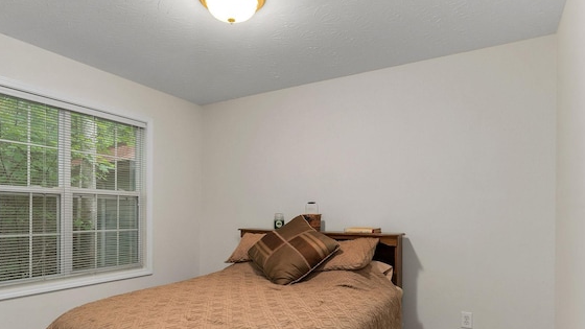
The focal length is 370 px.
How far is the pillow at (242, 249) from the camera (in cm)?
324.6
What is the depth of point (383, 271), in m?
2.752
